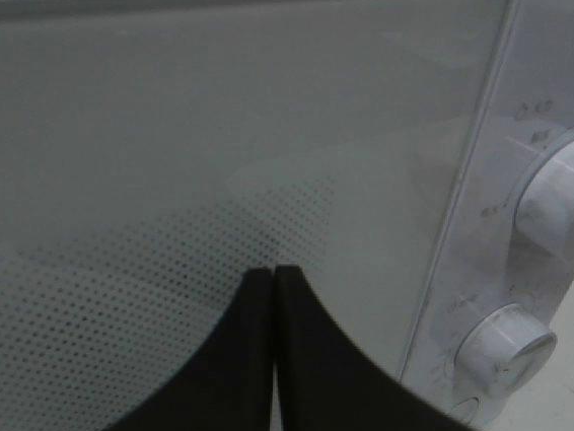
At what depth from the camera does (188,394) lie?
69 mm

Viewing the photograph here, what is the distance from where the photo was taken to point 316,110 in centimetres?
10.8

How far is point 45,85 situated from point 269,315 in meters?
0.056

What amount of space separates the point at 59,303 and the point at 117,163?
0.107 feet

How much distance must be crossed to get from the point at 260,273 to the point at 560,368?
288 mm

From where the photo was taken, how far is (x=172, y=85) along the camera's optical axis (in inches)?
3.55

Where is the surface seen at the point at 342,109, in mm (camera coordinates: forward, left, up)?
(111, -12, 24)

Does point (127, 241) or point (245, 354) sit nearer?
point (245, 354)

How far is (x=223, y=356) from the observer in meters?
0.081

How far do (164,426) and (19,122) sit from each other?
2.13 inches

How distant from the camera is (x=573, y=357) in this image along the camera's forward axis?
33.3 centimetres

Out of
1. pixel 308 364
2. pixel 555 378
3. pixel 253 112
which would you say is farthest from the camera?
pixel 555 378

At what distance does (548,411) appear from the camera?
0.299m

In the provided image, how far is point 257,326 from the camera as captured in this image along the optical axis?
0.091 meters

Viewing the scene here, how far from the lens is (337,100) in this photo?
109 mm

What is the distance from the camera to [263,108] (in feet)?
0.332

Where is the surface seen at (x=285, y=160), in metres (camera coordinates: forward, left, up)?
(0.111, 0.000, 0.012)

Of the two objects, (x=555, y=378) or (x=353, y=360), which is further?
(x=555, y=378)

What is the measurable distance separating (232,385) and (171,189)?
4.4 cm

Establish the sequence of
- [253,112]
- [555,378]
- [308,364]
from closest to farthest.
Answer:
[308,364] → [253,112] → [555,378]

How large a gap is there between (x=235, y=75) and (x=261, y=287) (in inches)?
1.71

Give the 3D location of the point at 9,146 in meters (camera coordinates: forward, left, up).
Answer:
(0.082, 0.046, 0.012)

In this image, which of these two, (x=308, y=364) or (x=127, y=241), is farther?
(x=127, y=241)
